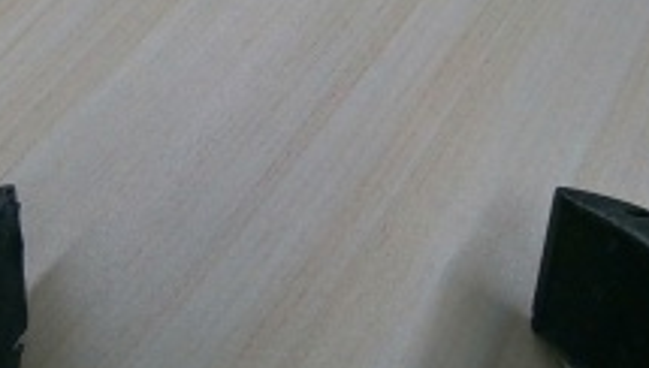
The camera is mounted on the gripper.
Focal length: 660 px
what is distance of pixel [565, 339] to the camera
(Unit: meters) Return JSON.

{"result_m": 0.094}

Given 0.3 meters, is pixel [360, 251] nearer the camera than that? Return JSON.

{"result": true}

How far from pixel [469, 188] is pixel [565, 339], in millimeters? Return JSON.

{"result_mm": 34}

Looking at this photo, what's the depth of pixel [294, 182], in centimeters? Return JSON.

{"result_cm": 11.6}

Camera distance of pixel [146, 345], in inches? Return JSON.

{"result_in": 3.9}

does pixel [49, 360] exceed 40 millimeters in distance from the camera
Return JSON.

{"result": true}

